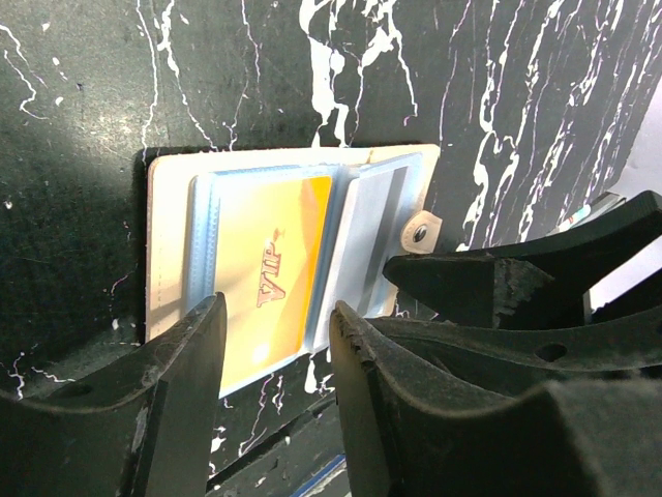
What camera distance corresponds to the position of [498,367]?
166mm

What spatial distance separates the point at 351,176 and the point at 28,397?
0.462ft

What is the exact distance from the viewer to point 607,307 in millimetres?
203

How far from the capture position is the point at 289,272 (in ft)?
0.597

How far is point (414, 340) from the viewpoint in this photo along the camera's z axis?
184 millimetres

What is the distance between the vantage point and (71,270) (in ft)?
0.406

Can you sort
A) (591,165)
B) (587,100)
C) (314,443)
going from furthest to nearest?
1. (591,165)
2. (587,100)
3. (314,443)

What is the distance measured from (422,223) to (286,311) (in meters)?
0.085

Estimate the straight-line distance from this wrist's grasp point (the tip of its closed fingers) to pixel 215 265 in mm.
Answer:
25

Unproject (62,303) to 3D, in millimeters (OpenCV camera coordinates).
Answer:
(-81, 17, 125)

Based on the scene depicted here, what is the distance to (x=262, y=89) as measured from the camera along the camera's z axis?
0.490ft

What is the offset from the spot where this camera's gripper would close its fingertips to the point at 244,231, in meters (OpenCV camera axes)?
(-0.012, -0.025, 0.008)

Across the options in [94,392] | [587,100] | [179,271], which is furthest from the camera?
[587,100]

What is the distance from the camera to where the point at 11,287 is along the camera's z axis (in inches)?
4.45

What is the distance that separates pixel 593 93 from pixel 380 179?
29.2 centimetres

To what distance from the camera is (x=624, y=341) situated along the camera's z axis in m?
0.146

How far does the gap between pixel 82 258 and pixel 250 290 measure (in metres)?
0.063

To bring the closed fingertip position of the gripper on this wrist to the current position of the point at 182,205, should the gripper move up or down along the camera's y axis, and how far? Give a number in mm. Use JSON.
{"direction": "up", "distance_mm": 33}

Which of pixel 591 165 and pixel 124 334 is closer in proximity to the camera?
pixel 124 334

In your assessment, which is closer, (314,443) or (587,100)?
(314,443)

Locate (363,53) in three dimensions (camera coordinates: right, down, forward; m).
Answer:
(0.012, -0.077, 0.178)

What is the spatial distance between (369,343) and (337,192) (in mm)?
94

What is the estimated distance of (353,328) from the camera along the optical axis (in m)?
0.114

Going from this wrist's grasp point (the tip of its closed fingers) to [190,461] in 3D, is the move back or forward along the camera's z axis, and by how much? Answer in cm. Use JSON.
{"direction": "back", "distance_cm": 5.5}

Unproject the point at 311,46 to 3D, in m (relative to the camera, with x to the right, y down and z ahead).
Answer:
(-0.007, -0.071, 0.158)

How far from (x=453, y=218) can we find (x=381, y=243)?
0.293ft
